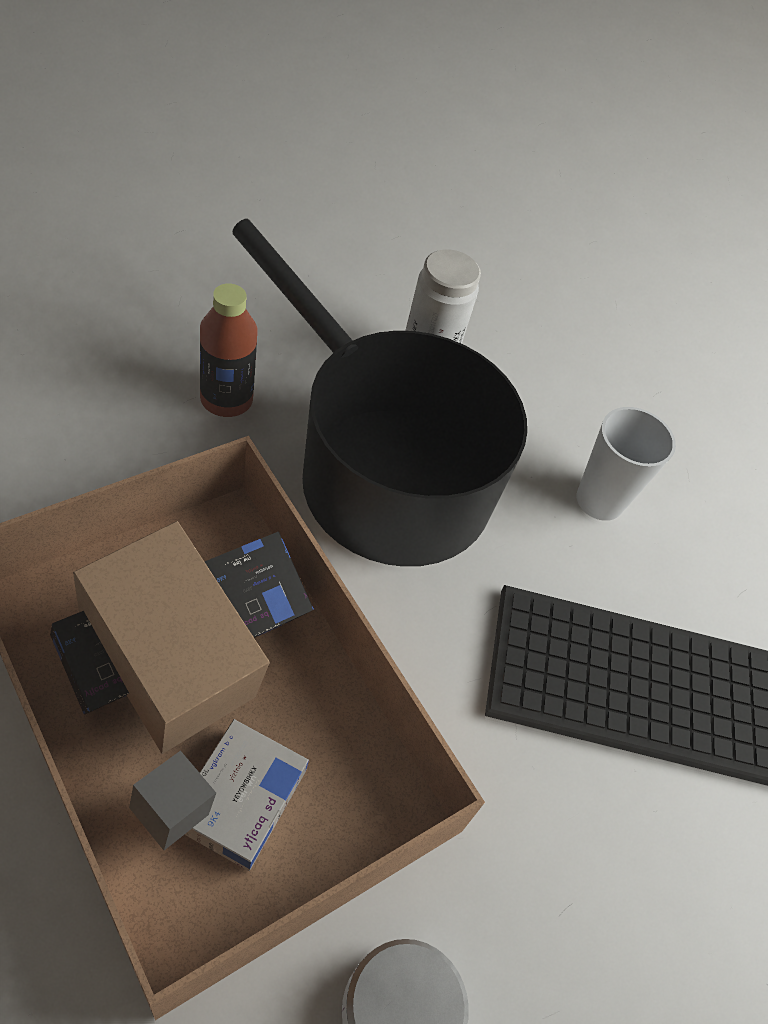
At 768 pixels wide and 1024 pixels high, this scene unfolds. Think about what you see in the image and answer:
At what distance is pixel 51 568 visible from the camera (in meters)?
0.809

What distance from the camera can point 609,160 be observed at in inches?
52.21

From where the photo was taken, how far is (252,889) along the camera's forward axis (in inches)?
26.93

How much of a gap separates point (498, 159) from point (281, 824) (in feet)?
3.143

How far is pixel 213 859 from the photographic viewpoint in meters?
0.692

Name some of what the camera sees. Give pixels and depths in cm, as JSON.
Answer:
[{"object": "box", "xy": [170, 634], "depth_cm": 64.5}, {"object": "bottle", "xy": [227, 353], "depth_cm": 86.8}]

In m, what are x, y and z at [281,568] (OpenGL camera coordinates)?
(-0.084, -0.046, -0.755)

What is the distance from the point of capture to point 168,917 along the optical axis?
0.664 meters

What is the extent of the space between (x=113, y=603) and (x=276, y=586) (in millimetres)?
146

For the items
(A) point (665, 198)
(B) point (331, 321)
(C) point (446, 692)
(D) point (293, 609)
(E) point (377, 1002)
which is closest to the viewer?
(E) point (377, 1002)

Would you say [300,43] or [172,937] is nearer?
[172,937]

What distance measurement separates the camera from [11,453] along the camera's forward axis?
874 mm

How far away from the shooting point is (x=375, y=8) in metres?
1.469

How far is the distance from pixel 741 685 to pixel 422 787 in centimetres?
31.5

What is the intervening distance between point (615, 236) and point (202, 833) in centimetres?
92.6

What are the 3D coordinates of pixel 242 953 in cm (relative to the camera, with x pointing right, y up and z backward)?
(-9.3, -29.1, -60.8)

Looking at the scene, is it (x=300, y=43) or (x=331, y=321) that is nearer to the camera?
(x=331, y=321)

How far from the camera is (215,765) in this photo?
70.5 centimetres
